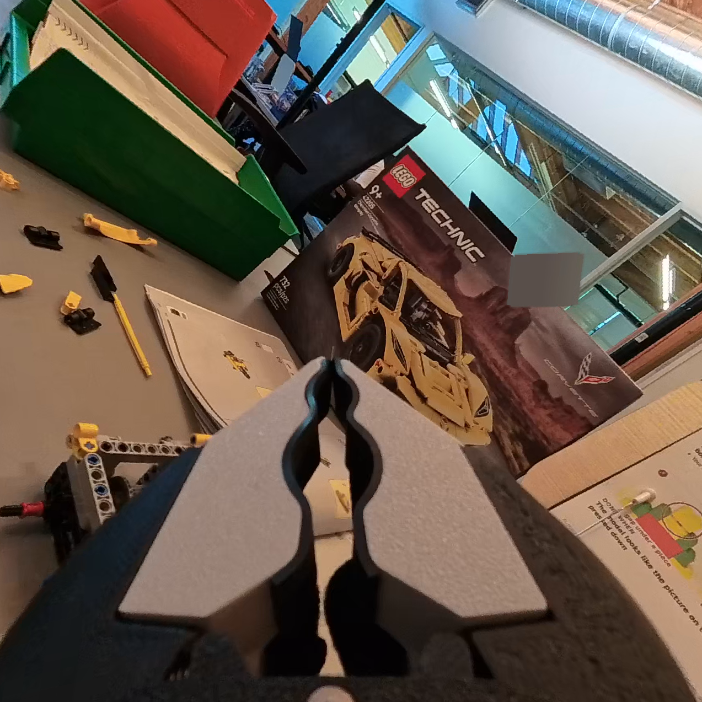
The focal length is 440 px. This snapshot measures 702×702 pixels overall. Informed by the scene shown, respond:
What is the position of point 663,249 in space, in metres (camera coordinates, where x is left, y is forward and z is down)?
(-2.577, 3.907, -0.787)

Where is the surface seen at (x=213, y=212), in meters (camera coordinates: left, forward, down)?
(0.155, 0.516, -0.148)

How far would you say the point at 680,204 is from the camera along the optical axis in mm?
3656

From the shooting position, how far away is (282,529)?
0.073 meters

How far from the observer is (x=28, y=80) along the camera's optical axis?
0.378m

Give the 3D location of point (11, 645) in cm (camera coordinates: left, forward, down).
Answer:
(4.6, 5.4, 4.0)

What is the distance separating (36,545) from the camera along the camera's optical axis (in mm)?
187

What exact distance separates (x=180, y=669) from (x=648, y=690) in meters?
0.060

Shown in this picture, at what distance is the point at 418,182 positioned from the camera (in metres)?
0.555

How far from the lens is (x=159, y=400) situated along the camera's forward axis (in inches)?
12.62

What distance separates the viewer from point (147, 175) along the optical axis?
0.463m

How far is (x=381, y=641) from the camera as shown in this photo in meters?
0.243

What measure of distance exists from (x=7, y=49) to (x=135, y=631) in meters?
0.582

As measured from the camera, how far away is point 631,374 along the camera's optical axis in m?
2.325

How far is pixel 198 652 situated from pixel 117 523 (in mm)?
30

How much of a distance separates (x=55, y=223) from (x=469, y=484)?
424 mm
